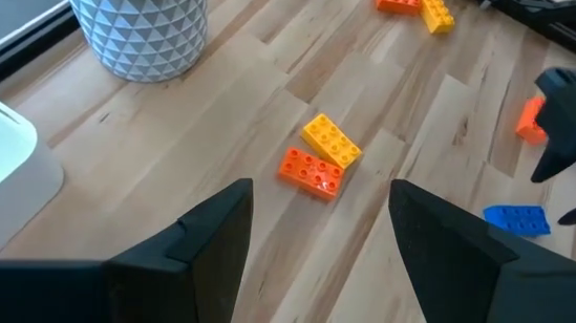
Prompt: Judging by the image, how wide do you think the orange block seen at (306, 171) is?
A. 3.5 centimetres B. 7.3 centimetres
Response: A

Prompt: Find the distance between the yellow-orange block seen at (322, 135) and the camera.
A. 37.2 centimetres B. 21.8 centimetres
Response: A

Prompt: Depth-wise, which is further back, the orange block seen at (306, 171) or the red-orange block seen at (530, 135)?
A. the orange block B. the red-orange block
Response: B

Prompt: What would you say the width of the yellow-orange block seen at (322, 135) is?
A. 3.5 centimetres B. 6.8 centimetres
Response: A

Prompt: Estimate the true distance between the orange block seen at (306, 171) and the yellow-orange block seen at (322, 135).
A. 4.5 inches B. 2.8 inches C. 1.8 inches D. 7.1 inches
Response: C

